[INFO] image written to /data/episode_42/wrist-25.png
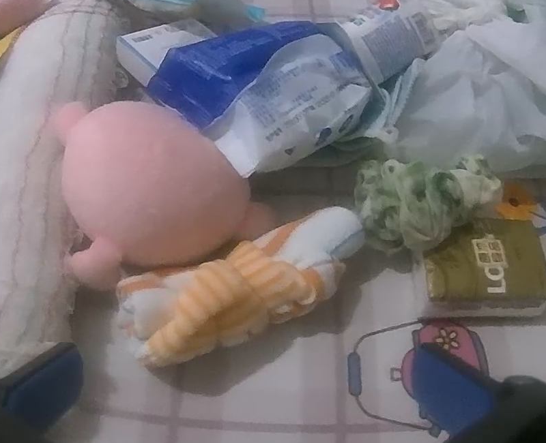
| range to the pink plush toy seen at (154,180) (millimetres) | 236 |
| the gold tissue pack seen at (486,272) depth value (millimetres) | 244 |
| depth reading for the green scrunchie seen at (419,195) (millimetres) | 245 |
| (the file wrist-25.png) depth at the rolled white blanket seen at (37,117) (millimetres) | 274 |
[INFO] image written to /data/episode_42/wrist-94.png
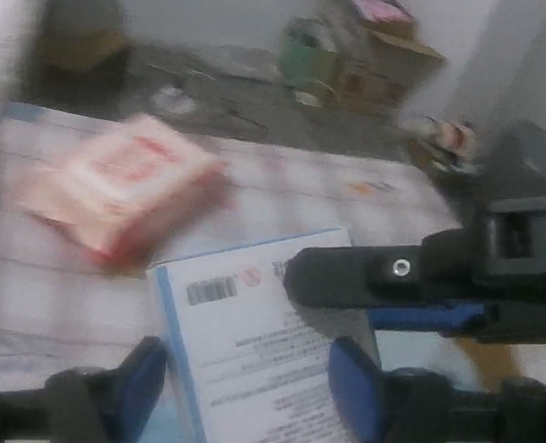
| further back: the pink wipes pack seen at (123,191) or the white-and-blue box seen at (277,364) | pink wipes pack |
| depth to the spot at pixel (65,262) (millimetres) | 421 |
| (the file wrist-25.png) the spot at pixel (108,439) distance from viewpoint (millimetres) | 216 |
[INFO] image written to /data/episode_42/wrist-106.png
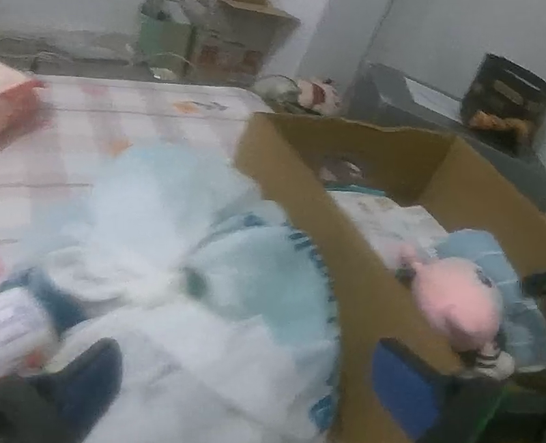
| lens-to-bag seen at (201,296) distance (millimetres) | 260 |
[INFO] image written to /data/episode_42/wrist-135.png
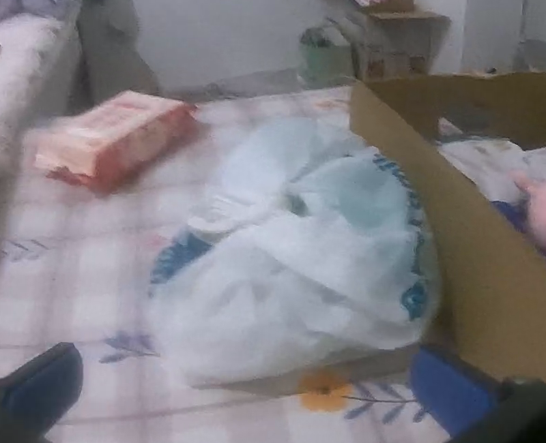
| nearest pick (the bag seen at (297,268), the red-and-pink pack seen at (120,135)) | bag |
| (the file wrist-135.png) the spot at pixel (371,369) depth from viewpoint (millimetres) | 339 |
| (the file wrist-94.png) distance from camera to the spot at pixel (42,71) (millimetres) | 1233 |
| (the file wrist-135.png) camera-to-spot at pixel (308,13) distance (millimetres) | 1997 |
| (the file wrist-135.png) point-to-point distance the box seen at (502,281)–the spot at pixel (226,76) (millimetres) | 1930 |
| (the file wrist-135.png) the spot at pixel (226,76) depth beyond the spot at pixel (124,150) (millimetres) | 1524 |
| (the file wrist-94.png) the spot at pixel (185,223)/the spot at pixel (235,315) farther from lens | spot at pixel (185,223) |
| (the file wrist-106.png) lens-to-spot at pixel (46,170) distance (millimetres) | 437 |
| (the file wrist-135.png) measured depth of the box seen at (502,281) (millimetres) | 282 |
